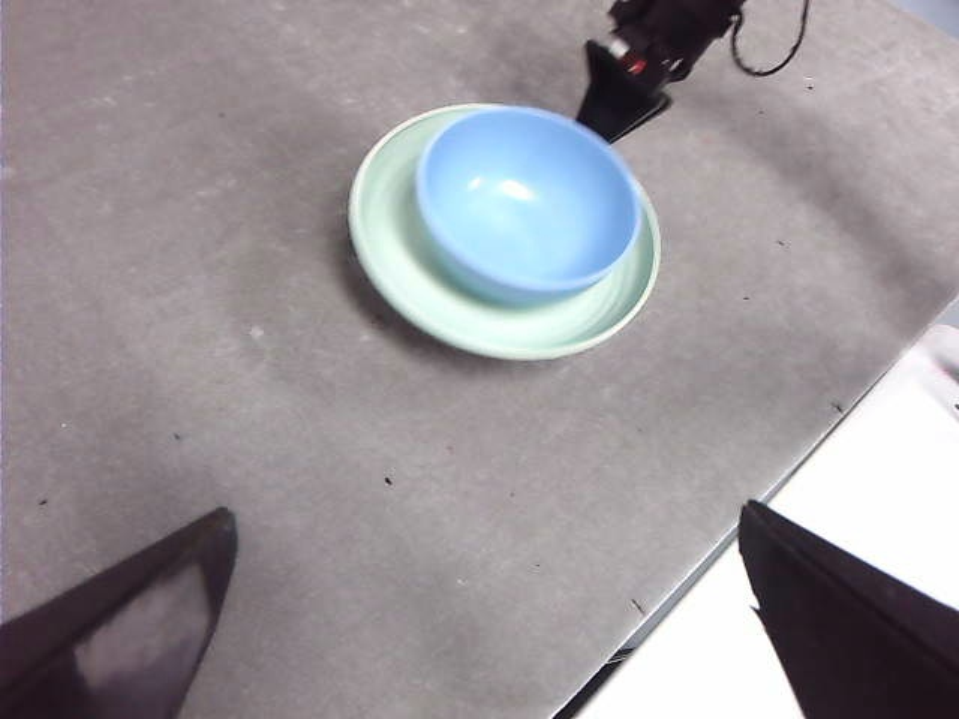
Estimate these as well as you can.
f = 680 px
Would the gripper still be short of the blue bowl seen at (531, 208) after advancing 1000 millimetres in the direction it points? -> no
From where this photo was taken, how far away is the green plate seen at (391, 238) in mm? -> 454 millimetres
From the wrist camera, does the green plate show up left or right of the gripper? -> left
How far must I translate sideways so my jaws align with the blue bowl in mm? -> 30 millimetres to the right
